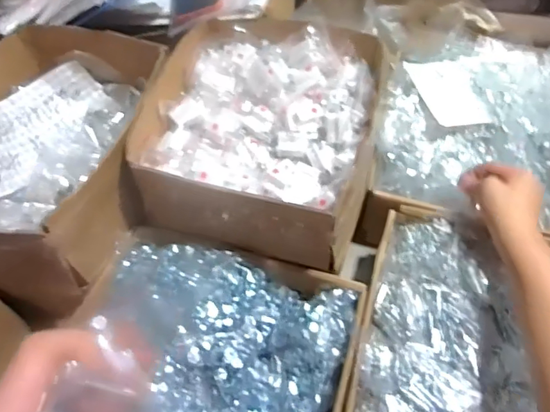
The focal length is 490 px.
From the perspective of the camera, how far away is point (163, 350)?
21.99 inches

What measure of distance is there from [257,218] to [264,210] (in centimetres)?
1.7

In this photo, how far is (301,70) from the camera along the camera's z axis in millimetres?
653

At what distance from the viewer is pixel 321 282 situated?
603 millimetres

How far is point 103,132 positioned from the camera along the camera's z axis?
0.705 meters

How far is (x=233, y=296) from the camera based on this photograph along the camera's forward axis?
22.93 inches

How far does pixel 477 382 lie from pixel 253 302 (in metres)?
0.259

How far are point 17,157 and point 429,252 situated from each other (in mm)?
559

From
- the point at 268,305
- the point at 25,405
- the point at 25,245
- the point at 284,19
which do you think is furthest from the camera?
the point at 284,19

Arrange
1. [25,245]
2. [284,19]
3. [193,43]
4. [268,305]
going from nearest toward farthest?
[25,245] < [268,305] < [193,43] < [284,19]

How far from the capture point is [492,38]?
2.603ft

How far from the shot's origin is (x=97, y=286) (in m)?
0.618

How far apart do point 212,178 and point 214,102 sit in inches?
4.96

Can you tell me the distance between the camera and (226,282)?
0.588 metres

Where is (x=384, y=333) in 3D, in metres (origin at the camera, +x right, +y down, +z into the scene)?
(0.124, 0.143, 0.570)

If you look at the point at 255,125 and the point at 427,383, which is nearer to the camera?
the point at 427,383

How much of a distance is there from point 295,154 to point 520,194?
0.272 metres

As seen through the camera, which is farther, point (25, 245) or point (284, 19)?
point (284, 19)

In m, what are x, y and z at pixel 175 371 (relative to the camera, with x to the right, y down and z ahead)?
(-0.108, 0.179, 0.560)

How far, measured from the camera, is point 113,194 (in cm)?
61.0

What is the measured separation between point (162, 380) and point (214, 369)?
5.5 centimetres

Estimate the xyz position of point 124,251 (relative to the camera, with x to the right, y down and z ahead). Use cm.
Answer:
(-18.6, 5.5, 62.6)

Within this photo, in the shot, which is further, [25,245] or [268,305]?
[268,305]
